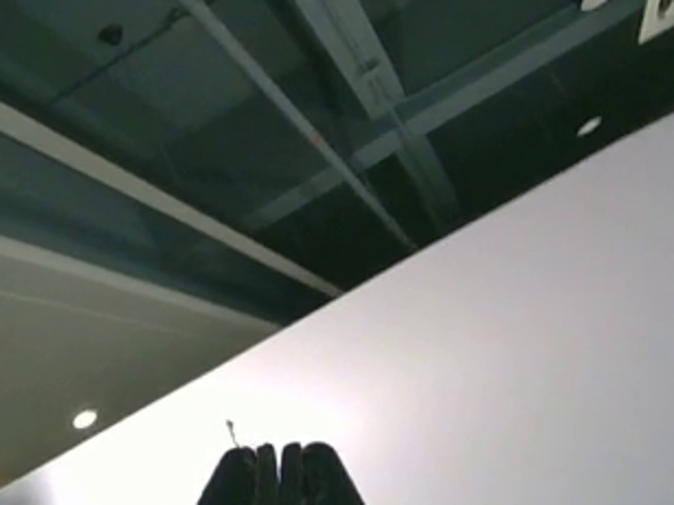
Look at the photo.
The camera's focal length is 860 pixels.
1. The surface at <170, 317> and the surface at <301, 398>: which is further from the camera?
surface at <170, 317>
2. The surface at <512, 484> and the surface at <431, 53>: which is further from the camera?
surface at <431, 53>
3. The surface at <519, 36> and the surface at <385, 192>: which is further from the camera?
surface at <385, 192>
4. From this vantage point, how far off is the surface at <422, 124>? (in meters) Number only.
4.80
